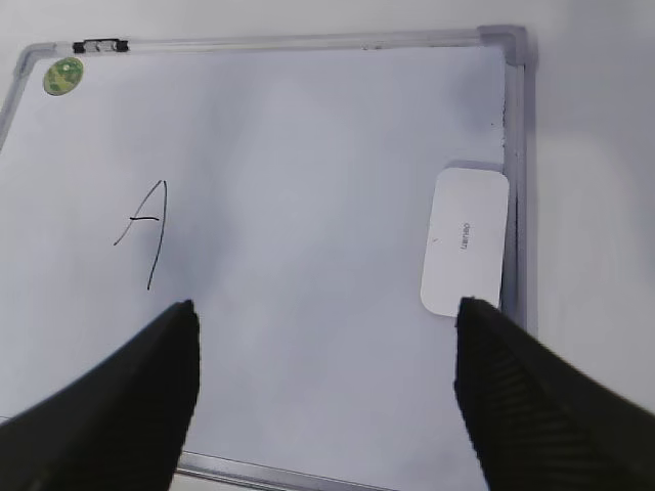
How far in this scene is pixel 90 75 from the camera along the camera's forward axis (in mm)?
609

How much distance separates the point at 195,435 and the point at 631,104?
1.602 ft

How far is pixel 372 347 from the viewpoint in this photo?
432 millimetres

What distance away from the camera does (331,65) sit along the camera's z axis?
0.54m

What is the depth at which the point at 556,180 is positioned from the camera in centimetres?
45.3

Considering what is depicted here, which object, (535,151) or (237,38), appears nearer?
(535,151)

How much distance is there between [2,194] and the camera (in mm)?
576

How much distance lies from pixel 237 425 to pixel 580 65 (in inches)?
18.00

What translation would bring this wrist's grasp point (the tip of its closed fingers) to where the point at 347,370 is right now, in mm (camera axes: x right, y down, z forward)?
(16, 98, 309)

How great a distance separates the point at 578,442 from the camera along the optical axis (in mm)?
67

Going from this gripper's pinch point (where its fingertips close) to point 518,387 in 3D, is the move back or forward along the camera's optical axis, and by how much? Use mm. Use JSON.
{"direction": "back", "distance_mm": 35}

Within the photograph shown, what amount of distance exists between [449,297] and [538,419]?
0.33 meters

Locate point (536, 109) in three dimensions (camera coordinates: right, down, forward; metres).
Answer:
(0.195, -0.110, 0.478)

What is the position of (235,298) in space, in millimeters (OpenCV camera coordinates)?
(-89, 68, 473)

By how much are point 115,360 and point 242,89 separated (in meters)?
0.50

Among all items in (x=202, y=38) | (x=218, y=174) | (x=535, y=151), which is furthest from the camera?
(x=202, y=38)

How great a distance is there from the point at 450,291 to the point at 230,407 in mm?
215

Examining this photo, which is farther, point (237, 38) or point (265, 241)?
point (237, 38)

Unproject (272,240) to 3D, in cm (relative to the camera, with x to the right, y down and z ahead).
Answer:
(-5.6, 1.4, 48.6)

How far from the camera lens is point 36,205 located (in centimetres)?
56.1

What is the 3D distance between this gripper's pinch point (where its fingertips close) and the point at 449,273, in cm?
30.2

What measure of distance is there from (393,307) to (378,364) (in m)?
0.05

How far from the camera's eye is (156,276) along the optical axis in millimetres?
499

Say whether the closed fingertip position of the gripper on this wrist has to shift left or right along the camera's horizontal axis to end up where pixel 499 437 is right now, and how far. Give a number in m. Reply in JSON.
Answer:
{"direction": "right", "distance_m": 0.033}

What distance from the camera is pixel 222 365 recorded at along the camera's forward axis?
1.488 ft

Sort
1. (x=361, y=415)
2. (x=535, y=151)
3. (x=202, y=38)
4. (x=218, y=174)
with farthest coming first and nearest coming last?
(x=202, y=38)
(x=218, y=174)
(x=535, y=151)
(x=361, y=415)

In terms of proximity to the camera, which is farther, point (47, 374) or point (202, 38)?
point (202, 38)
